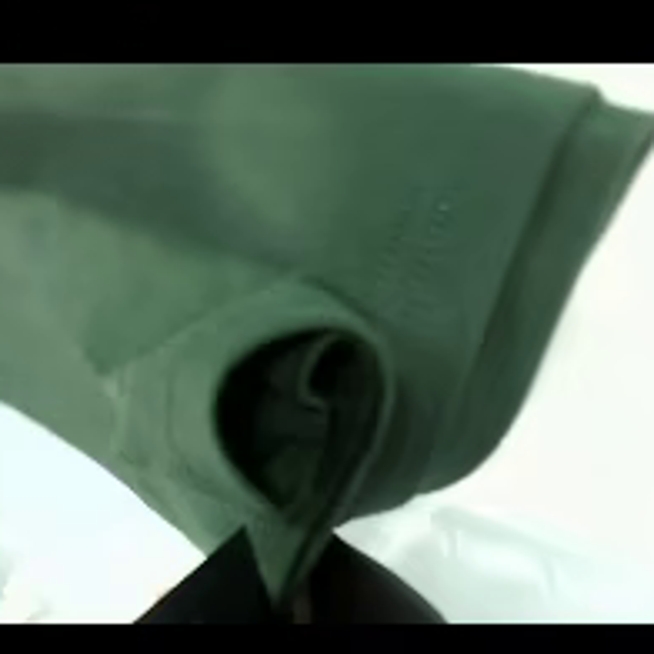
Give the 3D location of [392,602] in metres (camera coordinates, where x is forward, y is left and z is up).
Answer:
(0.137, -0.012, -0.050)

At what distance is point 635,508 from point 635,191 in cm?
10.3

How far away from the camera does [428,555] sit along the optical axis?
302 millimetres

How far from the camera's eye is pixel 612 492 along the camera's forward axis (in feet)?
0.826

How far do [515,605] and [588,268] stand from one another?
13.7 cm

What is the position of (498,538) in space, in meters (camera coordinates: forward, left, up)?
(0.281, -0.063, -0.078)

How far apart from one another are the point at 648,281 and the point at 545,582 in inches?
4.77

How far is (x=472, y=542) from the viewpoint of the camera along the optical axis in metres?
0.288

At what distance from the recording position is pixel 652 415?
0.768ft

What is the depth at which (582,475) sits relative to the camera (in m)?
0.255

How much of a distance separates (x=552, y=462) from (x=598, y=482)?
0.015 m

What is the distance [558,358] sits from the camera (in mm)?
242

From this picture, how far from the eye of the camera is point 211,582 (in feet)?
0.470

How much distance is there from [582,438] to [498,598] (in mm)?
81

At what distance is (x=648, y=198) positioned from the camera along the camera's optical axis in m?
0.210

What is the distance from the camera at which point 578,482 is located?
0.257 meters

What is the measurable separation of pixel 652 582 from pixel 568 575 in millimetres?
27

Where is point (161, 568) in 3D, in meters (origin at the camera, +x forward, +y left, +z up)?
(0.410, 0.091, -0.134)
